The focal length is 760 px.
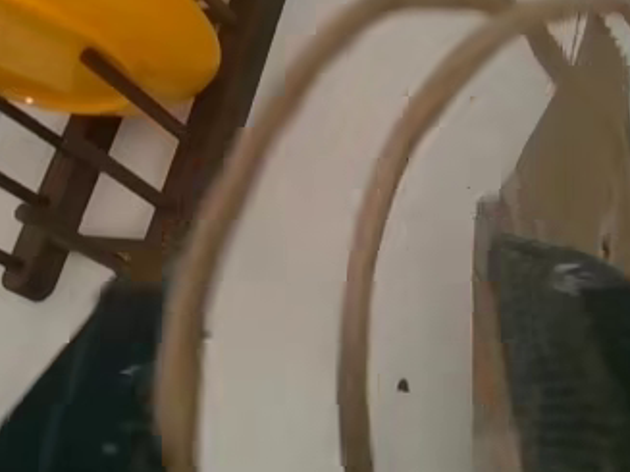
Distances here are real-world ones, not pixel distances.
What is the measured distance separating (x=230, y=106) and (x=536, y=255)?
30.5 centimetres

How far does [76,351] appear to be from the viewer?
0.246 feet

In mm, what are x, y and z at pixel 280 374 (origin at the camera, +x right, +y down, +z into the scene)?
(-15, 57, 318)

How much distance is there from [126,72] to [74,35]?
0.107 feet

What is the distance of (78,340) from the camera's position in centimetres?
7.7

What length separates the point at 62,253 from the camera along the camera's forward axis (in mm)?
420

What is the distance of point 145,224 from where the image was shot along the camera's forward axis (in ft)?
1.30

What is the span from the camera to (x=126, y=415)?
0.224 feet

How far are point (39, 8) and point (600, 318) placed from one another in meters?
0.27

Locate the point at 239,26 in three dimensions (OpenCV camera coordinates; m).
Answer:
(-0.040, -0.110, 0.395)

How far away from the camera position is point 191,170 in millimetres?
371

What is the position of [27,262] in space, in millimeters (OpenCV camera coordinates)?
(-156, 15, 409)

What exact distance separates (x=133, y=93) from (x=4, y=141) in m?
0.20

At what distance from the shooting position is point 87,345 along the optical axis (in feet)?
0.25

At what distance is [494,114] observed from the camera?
311 millimetres

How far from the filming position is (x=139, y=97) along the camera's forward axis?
1.135 ft
